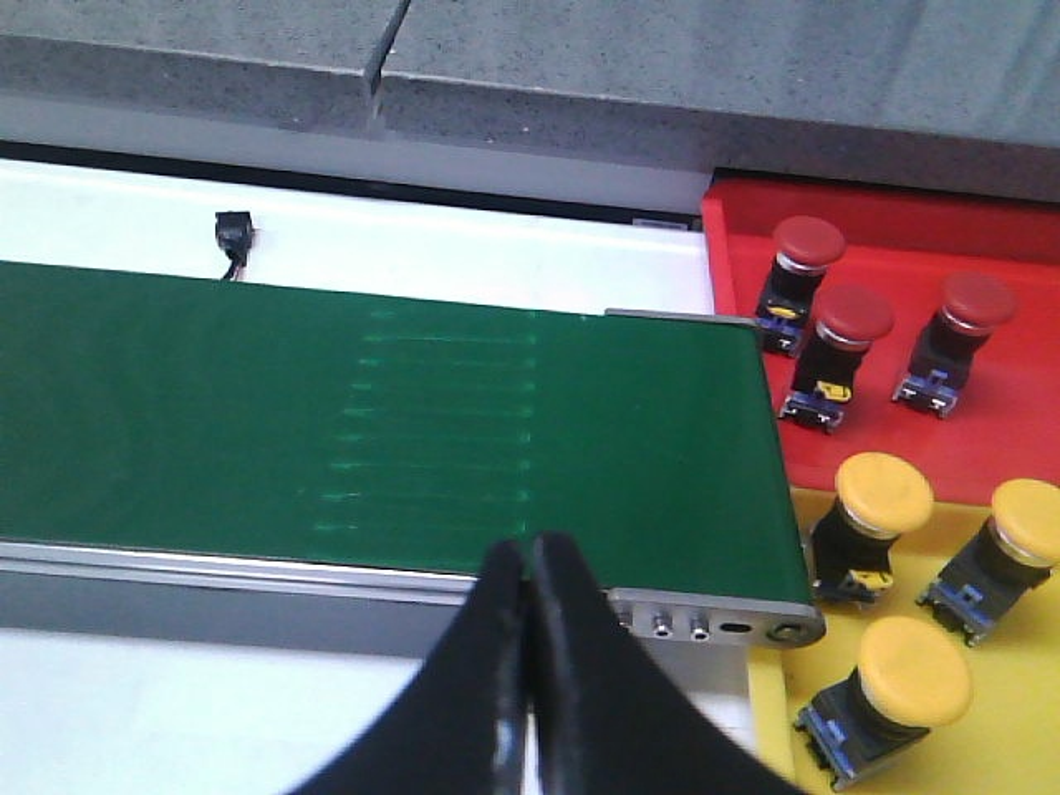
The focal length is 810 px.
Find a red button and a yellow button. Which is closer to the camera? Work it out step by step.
Red button: pixel (812, 240), depth: about 43.5 cm
Yellow button: pixel (915, 671), depth: about 27.5 cm
Depths: 27.5 < 43.5
Closer to the camera: yellow button
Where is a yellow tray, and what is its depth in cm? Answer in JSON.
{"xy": [1002, 749], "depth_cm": 33.4}
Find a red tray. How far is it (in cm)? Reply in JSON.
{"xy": [911, 239], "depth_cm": 55.2}
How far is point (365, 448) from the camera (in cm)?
33.6
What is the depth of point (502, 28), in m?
0.54
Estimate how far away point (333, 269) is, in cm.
51.1
